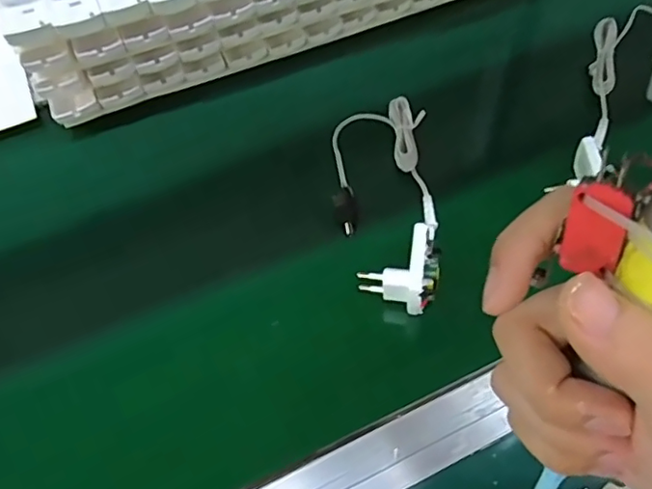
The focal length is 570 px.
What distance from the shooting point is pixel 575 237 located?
16.3 centimetres

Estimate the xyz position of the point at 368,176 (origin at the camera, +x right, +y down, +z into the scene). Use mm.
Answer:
(40, -61, 517)

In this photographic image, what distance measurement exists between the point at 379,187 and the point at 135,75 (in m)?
0.24

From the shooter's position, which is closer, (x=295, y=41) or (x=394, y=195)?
(x=394, y=195)

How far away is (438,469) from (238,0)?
1.407 feet

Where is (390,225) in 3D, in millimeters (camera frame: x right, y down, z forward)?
(59, -18, 519)

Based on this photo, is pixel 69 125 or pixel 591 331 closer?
pixel 591 331

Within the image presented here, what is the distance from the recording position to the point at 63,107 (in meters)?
0.53

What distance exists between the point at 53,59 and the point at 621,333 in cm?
50.0

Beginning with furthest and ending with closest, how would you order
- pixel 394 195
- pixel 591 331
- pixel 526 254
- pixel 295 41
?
pixel 295 41 → pixel 394 195 → pixel 526 254 → pixel 591 331

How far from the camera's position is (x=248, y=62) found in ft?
1.82

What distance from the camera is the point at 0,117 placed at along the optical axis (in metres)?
0.54

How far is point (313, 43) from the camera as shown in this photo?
56.8 centimetres

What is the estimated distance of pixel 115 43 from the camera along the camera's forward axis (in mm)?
508

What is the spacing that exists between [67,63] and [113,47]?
3.9 centimetres

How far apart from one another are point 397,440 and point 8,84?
18.98 inches

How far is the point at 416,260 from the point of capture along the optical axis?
397mm

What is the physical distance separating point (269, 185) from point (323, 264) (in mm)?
91

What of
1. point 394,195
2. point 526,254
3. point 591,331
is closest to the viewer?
point 591,331

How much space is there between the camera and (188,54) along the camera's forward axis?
1.735 ft

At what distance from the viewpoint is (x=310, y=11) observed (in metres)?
0.55

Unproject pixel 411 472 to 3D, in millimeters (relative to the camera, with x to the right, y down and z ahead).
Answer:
(53, 141, 352)

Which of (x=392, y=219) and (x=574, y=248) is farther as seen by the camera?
(x=392, y=219)
